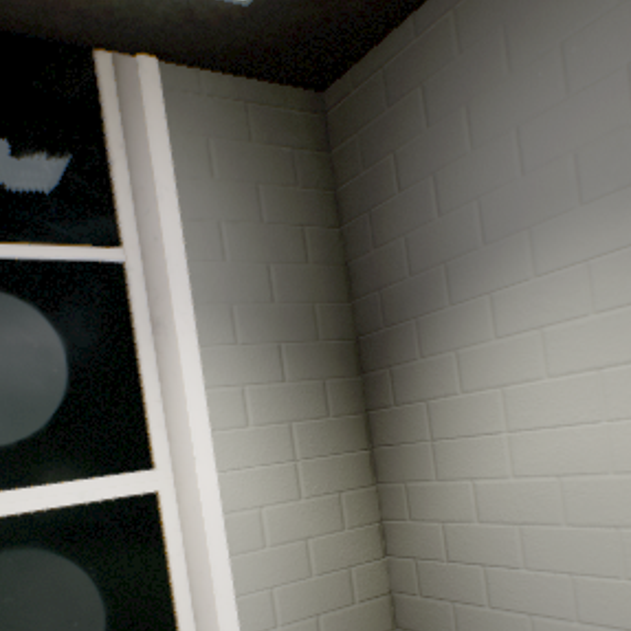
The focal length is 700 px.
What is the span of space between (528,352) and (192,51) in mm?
1713

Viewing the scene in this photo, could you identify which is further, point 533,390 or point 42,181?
point 42,181

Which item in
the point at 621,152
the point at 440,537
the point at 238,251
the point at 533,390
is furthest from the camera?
the point at 238,251

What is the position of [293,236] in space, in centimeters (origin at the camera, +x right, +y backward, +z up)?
(-9, -316, 30)

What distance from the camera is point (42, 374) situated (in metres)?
2.63

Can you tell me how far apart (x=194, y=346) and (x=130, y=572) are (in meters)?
0.92

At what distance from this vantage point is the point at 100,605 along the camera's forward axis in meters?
2.51

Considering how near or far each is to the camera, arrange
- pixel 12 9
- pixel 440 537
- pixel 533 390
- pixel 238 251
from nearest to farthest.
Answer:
pixel 533 390
pixel 12 9
pixel 440 537
pixel 238 251

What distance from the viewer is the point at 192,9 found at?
272 centimetres

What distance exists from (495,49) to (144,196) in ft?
4.50

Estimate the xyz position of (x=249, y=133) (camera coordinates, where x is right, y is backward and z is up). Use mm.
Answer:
(-271, -3158, 711)

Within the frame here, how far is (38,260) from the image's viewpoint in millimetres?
2734

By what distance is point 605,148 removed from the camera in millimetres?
2218

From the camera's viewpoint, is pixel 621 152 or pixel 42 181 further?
pixel 42 181

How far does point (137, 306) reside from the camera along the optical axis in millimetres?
2870

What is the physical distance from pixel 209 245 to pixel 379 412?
39.3 inches

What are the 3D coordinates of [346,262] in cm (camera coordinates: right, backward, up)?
(14, -329, 20)

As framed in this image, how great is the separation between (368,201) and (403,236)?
280 millimetres

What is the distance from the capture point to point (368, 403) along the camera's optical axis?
3154 millimetres

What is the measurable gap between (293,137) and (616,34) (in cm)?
143

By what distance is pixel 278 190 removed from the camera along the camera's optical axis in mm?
3173

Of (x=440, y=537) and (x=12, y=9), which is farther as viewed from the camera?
(x=440, y=537)

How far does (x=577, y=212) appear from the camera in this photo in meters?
2.29
